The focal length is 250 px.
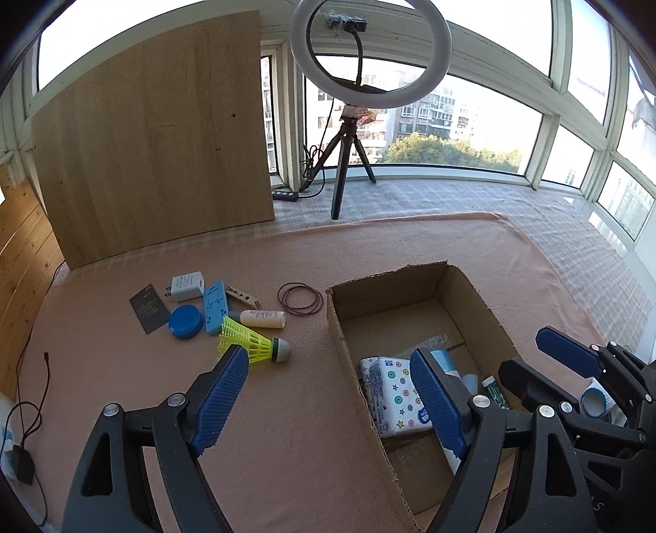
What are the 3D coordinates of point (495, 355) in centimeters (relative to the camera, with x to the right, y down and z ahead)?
(19.0, 8.8, 23.4)

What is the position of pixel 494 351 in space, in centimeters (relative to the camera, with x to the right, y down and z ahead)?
(18.9, 8.2, 23.6)

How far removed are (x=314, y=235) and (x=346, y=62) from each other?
0.33m

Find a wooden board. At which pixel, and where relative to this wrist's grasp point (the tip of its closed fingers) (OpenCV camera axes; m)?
[152, 144], offset (-0.308, -0.270, 0.181)

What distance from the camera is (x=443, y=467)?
0.18 m

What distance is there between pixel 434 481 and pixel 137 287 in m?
0.50

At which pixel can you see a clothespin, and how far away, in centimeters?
(244,295), 32.2 centimeters

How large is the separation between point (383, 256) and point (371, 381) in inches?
8.56

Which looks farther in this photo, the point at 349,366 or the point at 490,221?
the point at 490,221

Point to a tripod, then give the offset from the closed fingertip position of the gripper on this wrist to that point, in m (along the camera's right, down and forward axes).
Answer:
(341, 164), offset (0.022, -0.248, 0.302)

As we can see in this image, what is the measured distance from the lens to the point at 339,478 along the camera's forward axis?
0.611 ft

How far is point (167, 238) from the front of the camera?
0.42m

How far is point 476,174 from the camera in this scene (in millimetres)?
653

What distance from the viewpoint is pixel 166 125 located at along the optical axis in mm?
302

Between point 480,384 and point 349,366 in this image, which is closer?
point 349,366

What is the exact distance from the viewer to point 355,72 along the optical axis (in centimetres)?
33.0

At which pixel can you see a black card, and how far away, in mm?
[150,310], 311 mm

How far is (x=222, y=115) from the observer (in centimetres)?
32.5

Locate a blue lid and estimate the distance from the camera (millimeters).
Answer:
[185, 322], 289 millimeters

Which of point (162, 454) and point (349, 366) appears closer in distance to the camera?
point (162, 454)

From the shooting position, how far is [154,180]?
350mm

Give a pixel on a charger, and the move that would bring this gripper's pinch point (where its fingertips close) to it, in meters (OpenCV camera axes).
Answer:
(187, 287), offset (-0.201, -0.023, 0.186)

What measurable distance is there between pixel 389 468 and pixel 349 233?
0.36m
